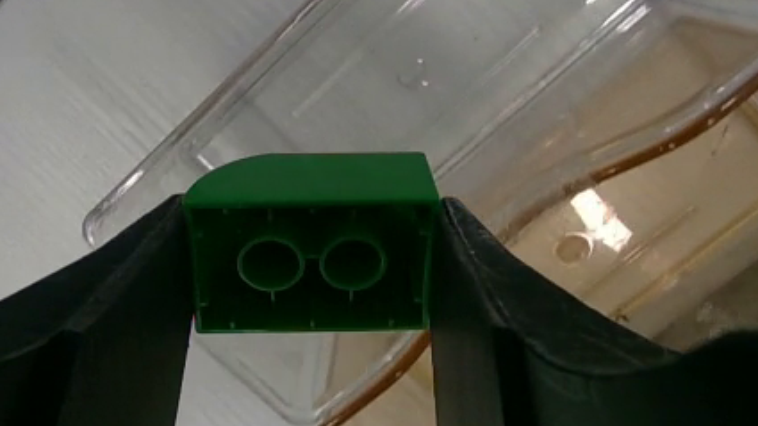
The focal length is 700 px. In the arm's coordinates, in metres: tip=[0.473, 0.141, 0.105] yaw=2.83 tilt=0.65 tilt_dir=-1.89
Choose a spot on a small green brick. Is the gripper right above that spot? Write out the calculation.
Small green brick: pixel (309, 243)
Spot straight below the gripper: (305, 213)
Offset right in the picture ~ 0.001 m
Offset up in the picture ~ 0.001 m
Picture right, in the arm's axes = (cos(yaw), sin(yaw)) = (cos(2.83), sin(2.83)) = (-0.952, 0.307)
Picture up, in the arm's axes = (-sin(yaw), cos(yaw)) = (-0.307, -0.952)
Move = offset right * picture right + offset up * picture up = 0.001 * (-0.952, 0.307) + 0.001 * (-0.307, -0.952) = (-0.001, -0.001) m
New position = tip + move = (0.473, 0.141) + (-0.001, -0.001) = (0.472, 0.140) m
Length of the move = sqrt((-0.001)**2 + (-0.001)**2) = 0.001 m
Lined up (within 0.02 m)? 0.001 < 0.02, so yes
